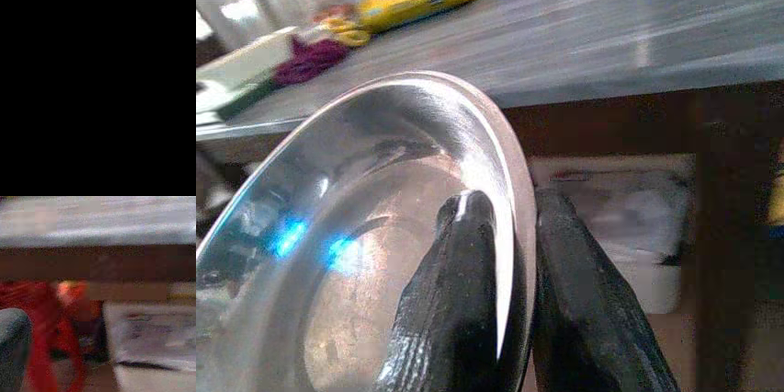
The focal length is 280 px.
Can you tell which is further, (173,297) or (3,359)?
(173,297)

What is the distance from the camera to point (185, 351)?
2.619 feet

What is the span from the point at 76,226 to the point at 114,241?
73 millimetres

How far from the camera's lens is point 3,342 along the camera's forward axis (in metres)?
0.076

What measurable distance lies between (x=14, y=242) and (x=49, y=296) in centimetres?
38.4

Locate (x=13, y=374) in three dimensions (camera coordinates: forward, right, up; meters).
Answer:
(0.083, -0.026, -0.024)

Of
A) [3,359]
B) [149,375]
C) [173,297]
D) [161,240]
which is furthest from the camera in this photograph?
[173,297]

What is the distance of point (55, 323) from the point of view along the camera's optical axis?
803 millimetres

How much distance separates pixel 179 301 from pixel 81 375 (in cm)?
43.0

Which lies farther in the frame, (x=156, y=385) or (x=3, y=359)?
(x=156, y=385)

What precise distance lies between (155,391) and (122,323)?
0.799ft

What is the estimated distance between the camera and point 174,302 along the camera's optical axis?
95.9 centimetres

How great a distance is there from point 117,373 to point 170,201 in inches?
21.62

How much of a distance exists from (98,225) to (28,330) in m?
0.349

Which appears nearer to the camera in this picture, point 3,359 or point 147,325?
point 3,359

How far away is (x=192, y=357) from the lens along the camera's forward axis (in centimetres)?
77.8

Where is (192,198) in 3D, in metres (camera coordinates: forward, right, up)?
(0.518, 0.174, 0.176)

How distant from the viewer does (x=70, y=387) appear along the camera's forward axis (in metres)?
0.889

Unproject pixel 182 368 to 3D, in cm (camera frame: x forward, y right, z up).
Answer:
(77.6, 23.8, -21.1)

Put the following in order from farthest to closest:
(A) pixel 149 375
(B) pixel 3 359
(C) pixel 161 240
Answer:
(A) pixel 149 375, (C) pixel 161 240, (B) pixel 3 359

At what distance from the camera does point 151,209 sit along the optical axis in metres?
0.473

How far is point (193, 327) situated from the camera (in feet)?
2.808

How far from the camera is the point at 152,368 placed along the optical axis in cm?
79.8
